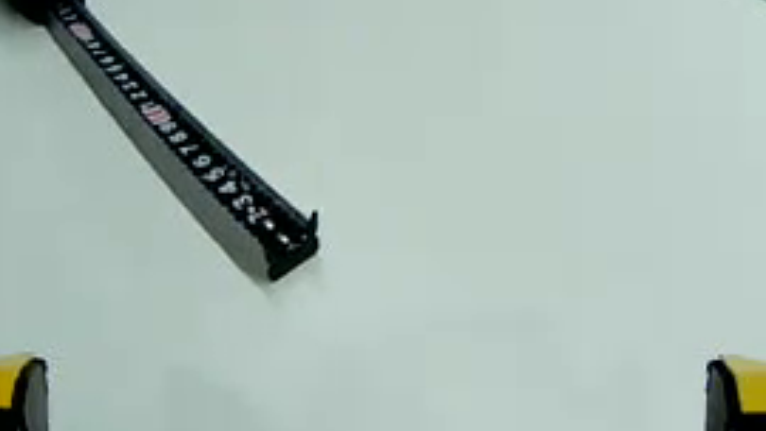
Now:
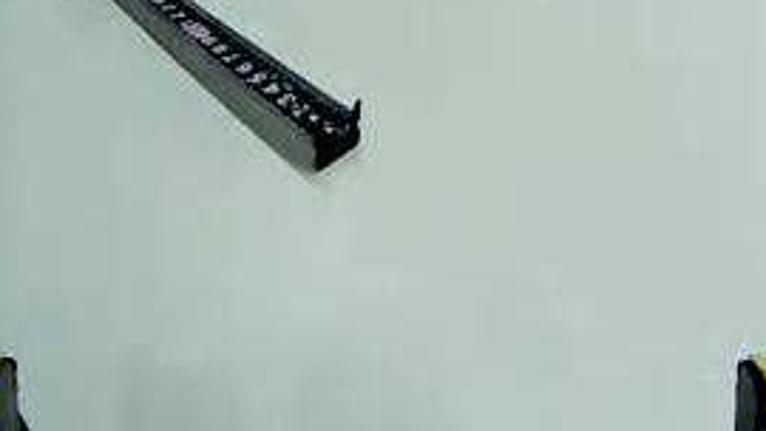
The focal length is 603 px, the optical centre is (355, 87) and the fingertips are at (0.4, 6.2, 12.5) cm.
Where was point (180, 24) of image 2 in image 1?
[139, 105]
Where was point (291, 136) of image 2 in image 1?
[246, 243]
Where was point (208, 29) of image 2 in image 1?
[168, 113]
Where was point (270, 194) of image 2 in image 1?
[223, 304]
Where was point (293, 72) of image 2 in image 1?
[251, 170]
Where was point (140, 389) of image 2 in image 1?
out of view
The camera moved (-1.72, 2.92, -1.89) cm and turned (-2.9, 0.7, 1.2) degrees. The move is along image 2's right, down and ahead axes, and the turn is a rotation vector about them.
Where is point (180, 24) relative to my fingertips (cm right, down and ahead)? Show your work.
Same point in image 1: (139, 105)
Lens distortion: too large to triangulate
Depth by eye ≈ 29.3 cm
Right of the camera ≈ -8.8 cm
Down from the camera ≈ -3.2 cm
Offset = (right, down, depth) − fingertips = (-8.8, -3.2, 29.3) − (0.4, 6.2, 12.5) = (-9.2, -9.4, 16.8) cm
Between the fingers? no
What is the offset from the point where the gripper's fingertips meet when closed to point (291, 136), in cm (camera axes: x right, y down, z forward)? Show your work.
Same point in image 1: (246, 243)
Lens distortion: small
With the camera's turn undone = (246, 243) rotated by (2.9, -0.7, -1.2) degrees = (243, 213)
Shift in y = 213 − 136 = 77 px
Pixels from centre = 213 − 87 = 126 px
Depth = (focal length × move down − pixels from centre × move ahead) / shift = (603 × 2.92 − 126 × (-1.89)) / 77 = (1760.76 − (-238.14)) / 77 = 1998.9 / 77 = 26.0 cm
Right of the camera = (x − centre x) × depth / focal length = (291 − 355) × 26.0 / 603 = -2.8 cm
Down from the camera = (y − centre y) × depth / focal length = (136 − 87) × 26.0 / 603 = 2.1 cm
Offset = (right, down, depth) − fingertips = (-2.8, 2.1, 26.0) − (0.4, 6.2, 12.5) = (-3.2, -4.1, 13.5) cm
Between the fingers? no
